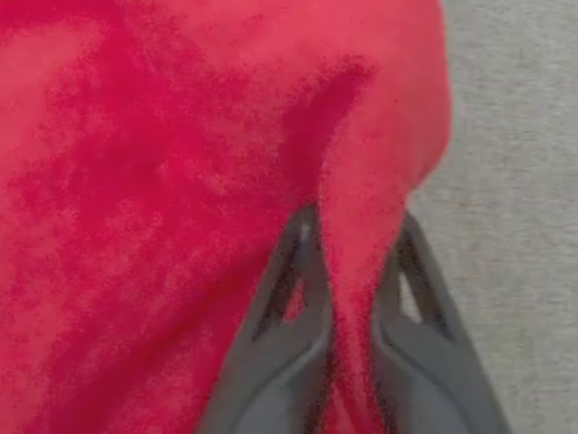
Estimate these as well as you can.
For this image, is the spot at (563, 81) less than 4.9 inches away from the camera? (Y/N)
N
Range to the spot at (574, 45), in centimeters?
It's roughly 25.1 centimeters from the lens.
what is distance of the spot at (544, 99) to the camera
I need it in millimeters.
It's roughly 241 millimeters from the lens.
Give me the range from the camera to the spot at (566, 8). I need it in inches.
10.0 inches.
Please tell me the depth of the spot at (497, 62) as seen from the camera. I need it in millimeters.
The camera is 239 millimeters from the spot at (497, 62).
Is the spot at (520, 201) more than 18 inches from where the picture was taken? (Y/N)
N
